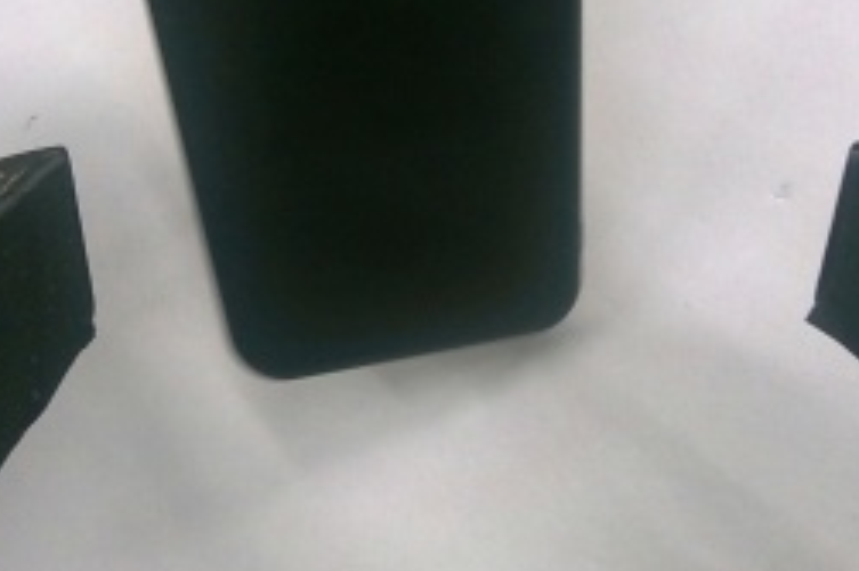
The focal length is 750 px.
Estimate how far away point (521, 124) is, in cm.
14.0
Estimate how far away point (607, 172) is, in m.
0.198
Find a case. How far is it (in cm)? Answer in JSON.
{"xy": [361, 63], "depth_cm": 13.1}
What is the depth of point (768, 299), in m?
0.164
